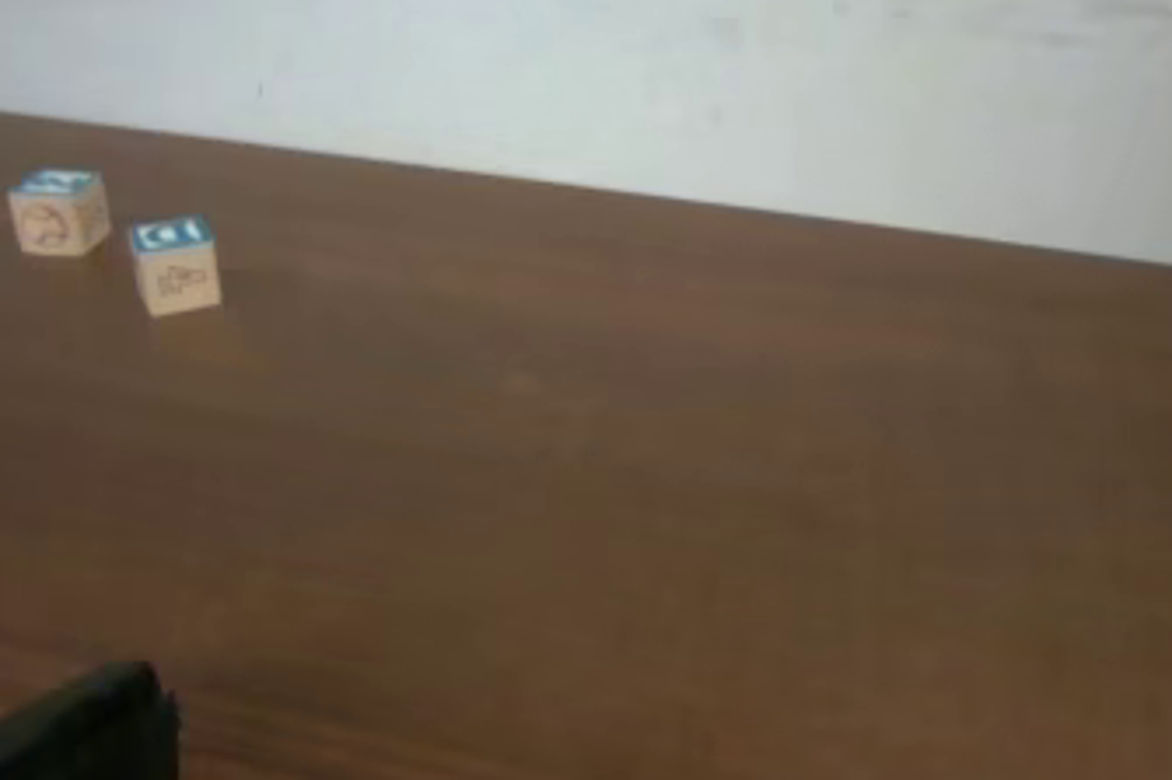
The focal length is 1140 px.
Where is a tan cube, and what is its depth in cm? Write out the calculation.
Position in the image: (64, 222)
Edges: (51, 169), (68, 255)
Span in pixels = √((68 − 51)² + (255 − 169)²) = 88 px
True span ≈ 4.0 cm
Distance from the camera = focal length × true span ÷ span in pixels = 1140 × 4.0 ÷ 88 = 51.8 cm
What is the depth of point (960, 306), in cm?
54.9
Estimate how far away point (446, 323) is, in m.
0.498
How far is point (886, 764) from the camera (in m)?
0.306
